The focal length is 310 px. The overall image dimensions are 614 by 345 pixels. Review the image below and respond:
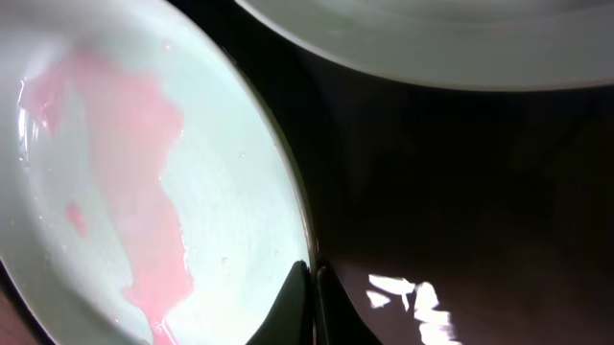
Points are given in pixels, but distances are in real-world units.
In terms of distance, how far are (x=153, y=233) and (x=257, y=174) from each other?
6.3 centimetres

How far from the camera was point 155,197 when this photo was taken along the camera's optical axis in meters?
0.126

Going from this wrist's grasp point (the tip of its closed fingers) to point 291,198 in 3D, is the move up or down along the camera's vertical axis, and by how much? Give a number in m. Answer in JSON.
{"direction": "up", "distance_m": 0.026}

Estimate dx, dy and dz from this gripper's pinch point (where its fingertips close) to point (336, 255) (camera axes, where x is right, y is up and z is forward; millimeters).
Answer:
(11, 7, 7)

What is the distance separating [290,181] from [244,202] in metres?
0.021

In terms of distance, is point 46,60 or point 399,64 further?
point 46,60

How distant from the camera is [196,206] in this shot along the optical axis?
0.388ft

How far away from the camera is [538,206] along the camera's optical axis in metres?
0.080

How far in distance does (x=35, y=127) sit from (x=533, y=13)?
195mm

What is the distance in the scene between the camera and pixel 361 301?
10.6 centimetres

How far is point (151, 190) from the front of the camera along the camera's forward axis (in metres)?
0.126

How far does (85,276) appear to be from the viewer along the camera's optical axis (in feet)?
0.528

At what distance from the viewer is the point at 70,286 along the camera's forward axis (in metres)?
0.164

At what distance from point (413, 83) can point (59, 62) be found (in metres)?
0.139

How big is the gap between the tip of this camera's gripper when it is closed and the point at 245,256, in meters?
0.029

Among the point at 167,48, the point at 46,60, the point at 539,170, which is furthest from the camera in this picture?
the point at 46,60

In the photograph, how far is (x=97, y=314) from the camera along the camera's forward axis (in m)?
0.162

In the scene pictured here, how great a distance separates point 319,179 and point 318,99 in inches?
0.96

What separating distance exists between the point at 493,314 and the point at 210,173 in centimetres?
10.0

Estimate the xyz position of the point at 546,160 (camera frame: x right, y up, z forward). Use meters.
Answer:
(0.060, 0.003, 0.077)

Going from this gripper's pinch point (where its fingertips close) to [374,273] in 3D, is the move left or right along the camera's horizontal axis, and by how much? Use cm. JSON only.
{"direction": "right", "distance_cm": 2.3}

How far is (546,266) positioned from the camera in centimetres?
8.2

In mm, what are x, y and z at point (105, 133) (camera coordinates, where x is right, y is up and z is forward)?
(-83, 16, 128)

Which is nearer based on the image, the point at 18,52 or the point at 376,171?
the point at 376,171

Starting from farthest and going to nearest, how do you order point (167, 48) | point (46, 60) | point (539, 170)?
point (46, 60)
point (167, 48)
point (539, 170)

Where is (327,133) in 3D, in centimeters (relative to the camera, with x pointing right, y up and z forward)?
(0.7, 1.1, 9.3)

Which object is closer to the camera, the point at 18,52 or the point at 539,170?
the point at 539,170
